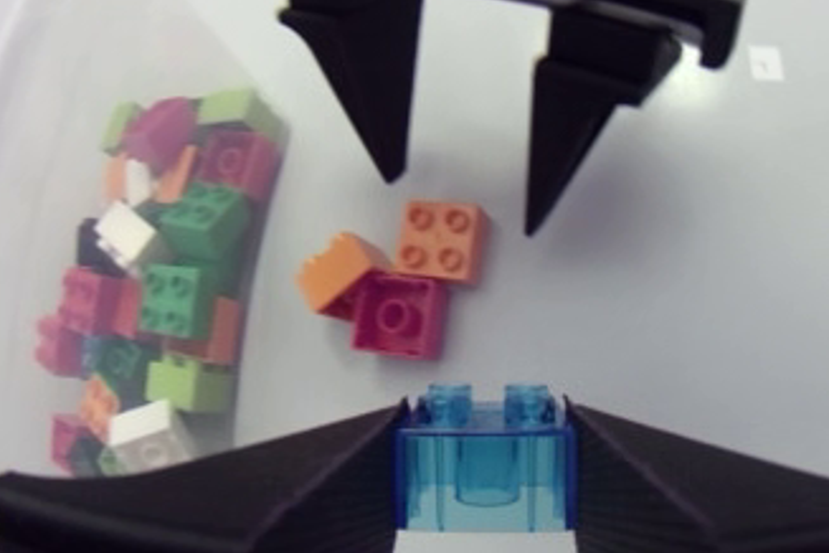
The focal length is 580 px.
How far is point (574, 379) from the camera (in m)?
0.224
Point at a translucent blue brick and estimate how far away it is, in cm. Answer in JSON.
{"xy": [482, 452], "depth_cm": 9.6}
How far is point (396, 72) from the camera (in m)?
0.208
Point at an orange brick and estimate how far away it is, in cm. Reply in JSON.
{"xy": [442, 229], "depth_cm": 23.2}
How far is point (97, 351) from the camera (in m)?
0.170
